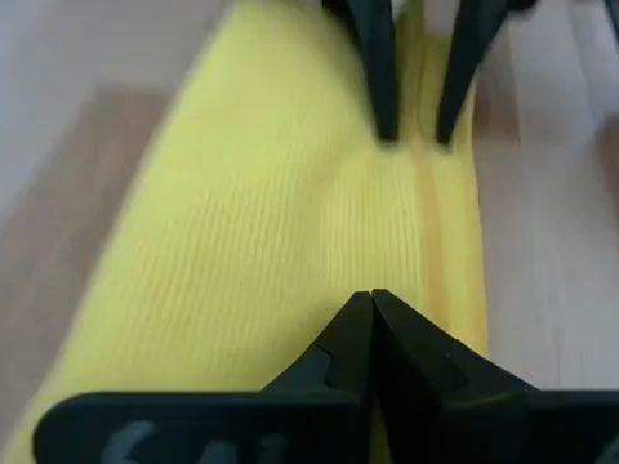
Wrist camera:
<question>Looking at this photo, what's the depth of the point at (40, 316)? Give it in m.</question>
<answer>0.125 meters.</answer>
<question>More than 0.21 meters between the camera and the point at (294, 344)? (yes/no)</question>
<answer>No.</answer>
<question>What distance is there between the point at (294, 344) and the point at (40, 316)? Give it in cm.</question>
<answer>7.6 centimeters.</answer>
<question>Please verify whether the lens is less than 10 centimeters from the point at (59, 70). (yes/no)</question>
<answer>No.</answer>
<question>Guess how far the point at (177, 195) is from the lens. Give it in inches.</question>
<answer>5.4 inches.</answer>
